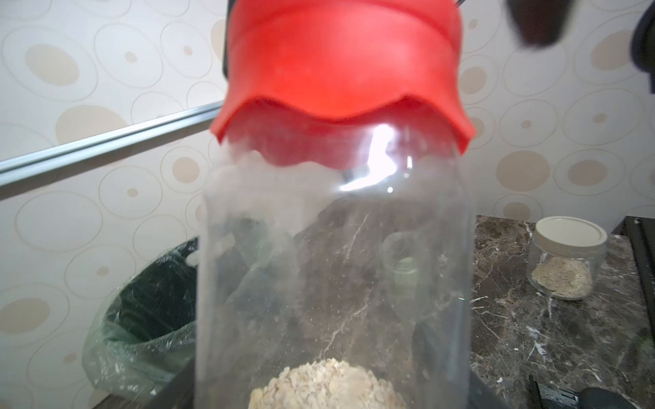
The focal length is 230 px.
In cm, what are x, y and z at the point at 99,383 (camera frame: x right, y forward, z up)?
(-22.2, 22.5, -16.5)

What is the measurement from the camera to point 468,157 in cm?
65.2

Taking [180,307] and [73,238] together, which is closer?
[180,307]

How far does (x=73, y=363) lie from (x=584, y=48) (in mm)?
1146

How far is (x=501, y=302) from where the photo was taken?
1.361 feet

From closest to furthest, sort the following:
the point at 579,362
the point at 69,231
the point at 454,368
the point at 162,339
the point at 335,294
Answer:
the point at 454,368, the point at 335,294, the point at 162,339, the point at 579,362, the point at 69,231

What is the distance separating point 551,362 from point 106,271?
788mm

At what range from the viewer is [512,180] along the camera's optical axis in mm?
609

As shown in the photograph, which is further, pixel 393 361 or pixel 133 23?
pixel 133 23

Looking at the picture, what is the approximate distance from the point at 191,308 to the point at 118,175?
0.307 meters

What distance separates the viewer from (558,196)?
0.560 m

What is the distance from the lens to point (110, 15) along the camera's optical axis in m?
0.428

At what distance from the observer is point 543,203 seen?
58.6cm

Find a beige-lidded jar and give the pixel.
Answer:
(565, 258)

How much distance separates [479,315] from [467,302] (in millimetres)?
25

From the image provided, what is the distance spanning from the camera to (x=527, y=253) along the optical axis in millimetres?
490

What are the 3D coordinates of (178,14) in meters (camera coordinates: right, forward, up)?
(-0.320, 0.500, 0.389)

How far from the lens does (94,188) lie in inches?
17.40
